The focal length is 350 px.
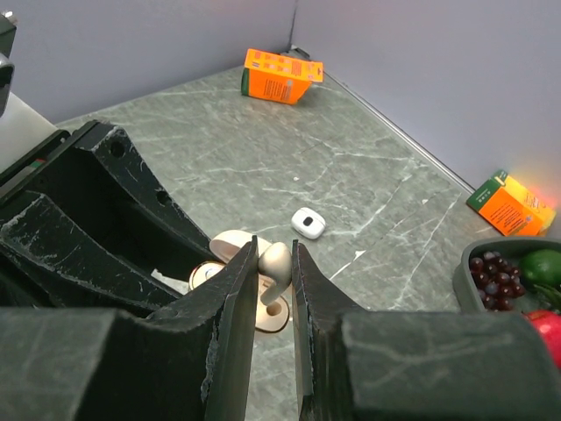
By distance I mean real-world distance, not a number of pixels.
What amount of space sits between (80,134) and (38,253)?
0.187 ft

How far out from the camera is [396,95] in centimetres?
76.1

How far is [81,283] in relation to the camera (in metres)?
0.14

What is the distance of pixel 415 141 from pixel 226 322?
778 mm

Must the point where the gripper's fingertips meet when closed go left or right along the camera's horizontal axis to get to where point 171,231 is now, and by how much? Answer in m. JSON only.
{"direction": "left", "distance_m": 0.053}

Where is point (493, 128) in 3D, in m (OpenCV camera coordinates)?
(0.389, -0.151, 0.645)

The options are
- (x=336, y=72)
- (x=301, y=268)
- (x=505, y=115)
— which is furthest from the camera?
(x=336, y=72)

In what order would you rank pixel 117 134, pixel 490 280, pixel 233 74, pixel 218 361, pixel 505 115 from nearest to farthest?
1. pixel 218 361
2. pixel 117 134
3. pixel 490 280
4. pixel 505 115
5. pixel 233 74

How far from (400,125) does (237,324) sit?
785 millimetres

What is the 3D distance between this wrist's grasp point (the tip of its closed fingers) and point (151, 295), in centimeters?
6.2

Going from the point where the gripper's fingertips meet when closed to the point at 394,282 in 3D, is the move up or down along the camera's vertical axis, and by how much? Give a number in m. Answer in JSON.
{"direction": "down", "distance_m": 0.100}

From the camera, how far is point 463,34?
1.983 feet

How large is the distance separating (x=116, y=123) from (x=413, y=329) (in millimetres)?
704

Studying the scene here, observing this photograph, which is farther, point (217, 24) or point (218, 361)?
point (217, 24)

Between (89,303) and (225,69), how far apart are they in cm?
77.3

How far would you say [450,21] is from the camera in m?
0.61

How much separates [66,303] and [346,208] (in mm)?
508

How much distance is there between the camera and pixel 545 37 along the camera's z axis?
523mm

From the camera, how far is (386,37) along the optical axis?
28.05 inches

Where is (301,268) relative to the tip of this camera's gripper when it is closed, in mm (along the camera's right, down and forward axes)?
(10, 1, -40)

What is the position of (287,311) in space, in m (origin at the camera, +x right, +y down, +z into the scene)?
(0.000, 0.052, 0.175)

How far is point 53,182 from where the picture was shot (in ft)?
0.48

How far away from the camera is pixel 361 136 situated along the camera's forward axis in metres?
0.74

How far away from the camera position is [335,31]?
800mm

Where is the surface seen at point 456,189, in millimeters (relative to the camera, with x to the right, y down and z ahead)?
(344, -38, 697)

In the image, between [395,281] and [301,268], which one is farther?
[395,281]

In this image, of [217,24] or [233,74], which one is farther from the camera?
[233,74]
